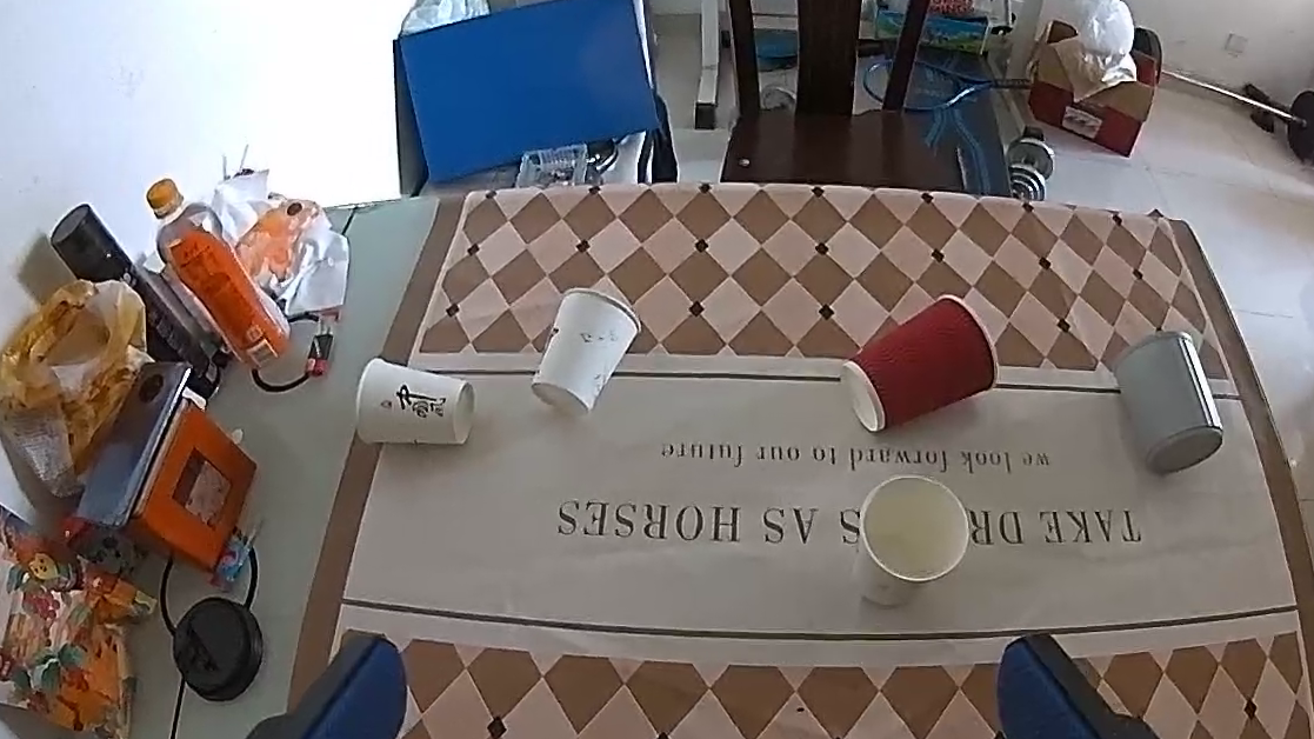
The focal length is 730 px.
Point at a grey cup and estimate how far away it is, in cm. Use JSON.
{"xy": [1169, 401], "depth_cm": 51.3}
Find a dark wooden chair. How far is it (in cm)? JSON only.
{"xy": [838, 41], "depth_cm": 122.1}
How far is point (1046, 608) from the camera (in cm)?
49.7
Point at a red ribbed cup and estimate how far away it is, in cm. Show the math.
Position in the image: (920, 377)
Endpoints: (897, 323), (937, 410)
Size in pixels = √((937 - 897)² + (410 - 323)²) = 96 px
Physical size ≈ 7.5 cm
Distance = focal length × physical size / size in pixels = 730 × 7.5 / 96 = 57.0 cm
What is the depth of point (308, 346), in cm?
66.2
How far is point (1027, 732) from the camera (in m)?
0.097
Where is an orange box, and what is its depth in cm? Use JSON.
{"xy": [194, 487], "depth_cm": 50.5}
